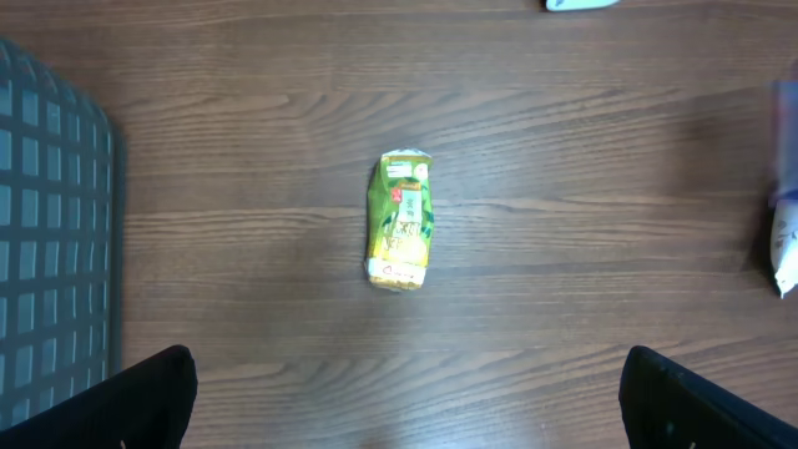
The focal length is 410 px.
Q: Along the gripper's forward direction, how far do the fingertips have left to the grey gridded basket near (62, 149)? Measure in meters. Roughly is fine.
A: 0.25m.
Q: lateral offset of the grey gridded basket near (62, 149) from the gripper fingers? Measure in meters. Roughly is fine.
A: Left: 0.28m.
